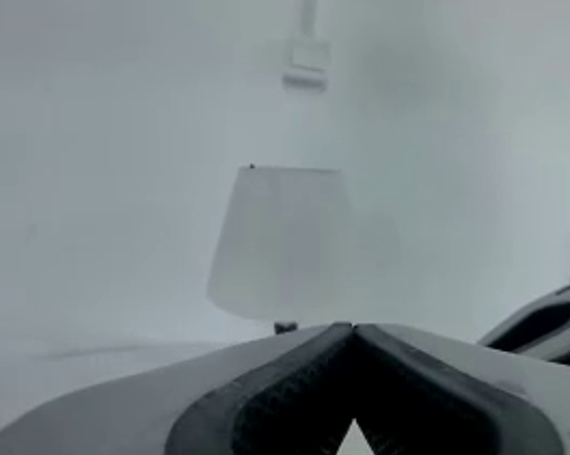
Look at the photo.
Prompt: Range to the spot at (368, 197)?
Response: around 675 millimeters

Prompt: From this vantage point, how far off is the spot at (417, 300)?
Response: around 737 millimeters

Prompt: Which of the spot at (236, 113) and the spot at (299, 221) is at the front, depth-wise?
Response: the spot at (299, 221)

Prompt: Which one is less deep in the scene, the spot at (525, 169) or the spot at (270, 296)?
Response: the spot at (270, 296)

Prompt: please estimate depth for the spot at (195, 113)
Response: around 597 millimeters

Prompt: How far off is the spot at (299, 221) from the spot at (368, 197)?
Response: around 336 millimeters

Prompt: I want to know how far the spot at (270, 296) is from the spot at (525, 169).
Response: around 788 millimeters

